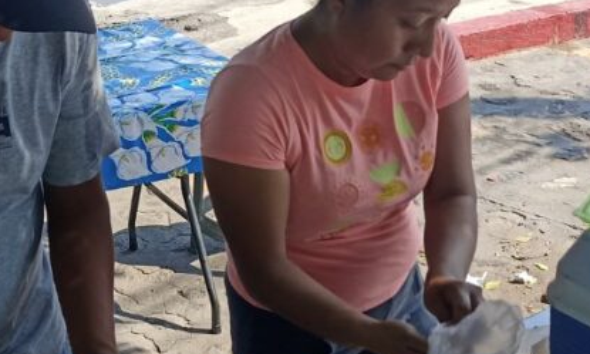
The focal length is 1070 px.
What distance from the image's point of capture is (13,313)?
1741 mm

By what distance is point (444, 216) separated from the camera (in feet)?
7.26

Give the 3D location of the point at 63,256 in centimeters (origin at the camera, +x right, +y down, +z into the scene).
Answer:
(-41, 14, 187)

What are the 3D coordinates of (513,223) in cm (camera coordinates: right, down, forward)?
(97, 21, 496)

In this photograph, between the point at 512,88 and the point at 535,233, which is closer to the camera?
the point at 535,233

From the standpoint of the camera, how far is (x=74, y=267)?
187 cm

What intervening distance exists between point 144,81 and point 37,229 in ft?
7.01

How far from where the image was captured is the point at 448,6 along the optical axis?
1.85 metres

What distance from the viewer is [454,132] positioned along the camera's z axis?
2168 millimetres

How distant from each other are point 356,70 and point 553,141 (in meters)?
4.20

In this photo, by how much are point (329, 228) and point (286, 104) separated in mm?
279

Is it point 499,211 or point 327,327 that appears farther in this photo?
point 499,211

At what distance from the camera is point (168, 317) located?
422cm

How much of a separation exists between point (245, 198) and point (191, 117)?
1.77 meters

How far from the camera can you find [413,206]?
2256mm

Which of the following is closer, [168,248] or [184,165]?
[184,165]

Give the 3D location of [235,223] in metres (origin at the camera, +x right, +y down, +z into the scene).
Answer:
(-0.11, 0.08, 1.91)

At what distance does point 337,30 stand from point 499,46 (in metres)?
5.74

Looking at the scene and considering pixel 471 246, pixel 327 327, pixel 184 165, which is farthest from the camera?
pixel 184 165

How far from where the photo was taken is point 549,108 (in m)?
6.43

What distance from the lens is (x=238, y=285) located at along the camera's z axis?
6.99ft

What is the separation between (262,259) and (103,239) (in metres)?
0.28

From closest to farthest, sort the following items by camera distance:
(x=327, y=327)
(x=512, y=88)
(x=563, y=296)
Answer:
(x=563, y=296) → (x=327, y=327) → (x=512, y=88)
